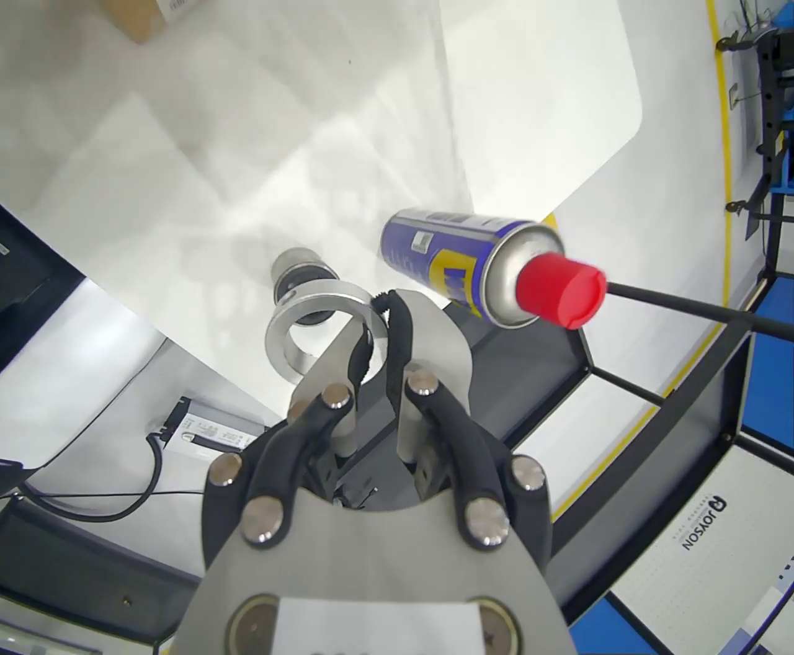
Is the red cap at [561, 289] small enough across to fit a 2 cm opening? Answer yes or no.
No.

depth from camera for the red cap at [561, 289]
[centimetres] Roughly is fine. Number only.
13

